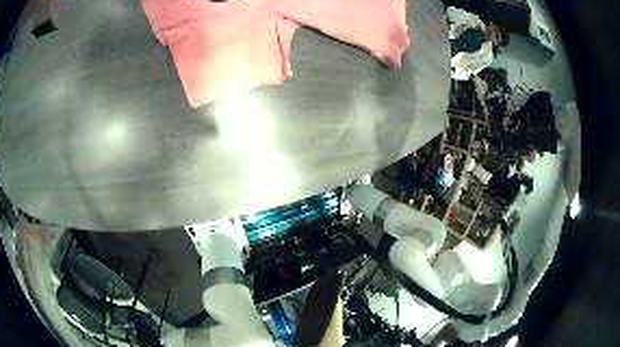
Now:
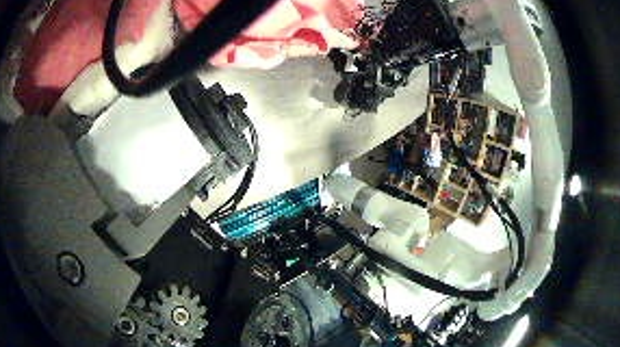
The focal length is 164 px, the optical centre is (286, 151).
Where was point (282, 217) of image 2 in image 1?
[303, 222]
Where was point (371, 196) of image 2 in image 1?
[393, 208]
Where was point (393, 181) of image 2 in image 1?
[403, 198]
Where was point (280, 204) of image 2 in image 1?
[303, 209]
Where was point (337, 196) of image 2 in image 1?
[357, 205]
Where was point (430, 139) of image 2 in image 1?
[443, 160]
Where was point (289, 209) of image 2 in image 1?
[310, 214]
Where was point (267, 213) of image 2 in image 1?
[290, 216]
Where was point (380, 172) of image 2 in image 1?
[391, 189]
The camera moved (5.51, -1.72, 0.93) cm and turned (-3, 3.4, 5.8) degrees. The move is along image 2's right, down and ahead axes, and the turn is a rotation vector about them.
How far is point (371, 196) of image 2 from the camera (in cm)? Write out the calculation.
Match in image 1: (393, 208)
Lens distortion: too large to triangulate
Depth by eye ≈ 39.3 cm
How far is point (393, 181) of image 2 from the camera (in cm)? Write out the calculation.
Match in image 1: (403, 198)
Lens distortion: too large to triangulate
Depth by eye ≈ 228.9 cm
